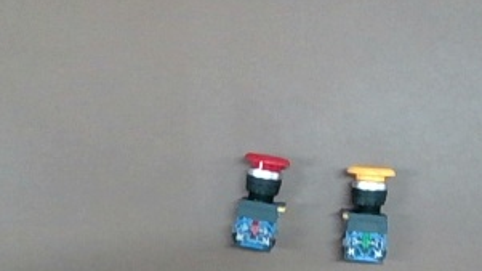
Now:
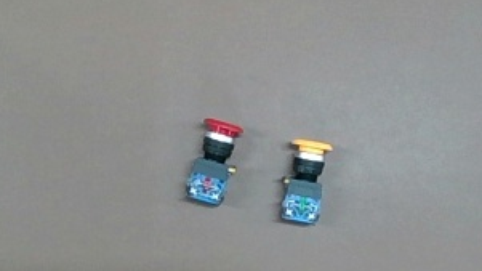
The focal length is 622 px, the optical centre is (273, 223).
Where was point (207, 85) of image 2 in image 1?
[244, 115]
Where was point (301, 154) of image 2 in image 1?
[360, 184]
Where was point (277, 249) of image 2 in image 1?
out of view
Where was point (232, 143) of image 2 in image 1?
[279, 178]
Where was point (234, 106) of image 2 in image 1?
[277, 135]
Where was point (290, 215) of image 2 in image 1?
[353, 255]
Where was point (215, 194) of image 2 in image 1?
[265, 239]
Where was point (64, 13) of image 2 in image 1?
[79, 52]
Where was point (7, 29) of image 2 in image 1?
[19, 77]
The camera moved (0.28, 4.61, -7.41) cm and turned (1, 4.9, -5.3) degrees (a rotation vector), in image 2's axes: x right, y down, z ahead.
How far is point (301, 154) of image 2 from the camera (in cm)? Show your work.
Match in image 1: (360, 184)
Lens distortion: small
With the camera's turn undone = (360, 184) rotated by (-1, -4.9, 5.3) degrees = (309, 201)
Shift in y = 201 - 154 = 47 px
Pixels from centre = 201 - 223 = -22 px
Depth = (focal length · move down - pixels from centre · move ahead) / shift = (622 · 4.61 - (-22) · (-7.41)) / 47 = (2867.42 - 163.02) / 47 = 2704.4 / 47 = 57.5 cm
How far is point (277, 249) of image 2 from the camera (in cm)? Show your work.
Match in image 1: out of view, so can't triangulate
Estimated depth ≈ 61.3 cm
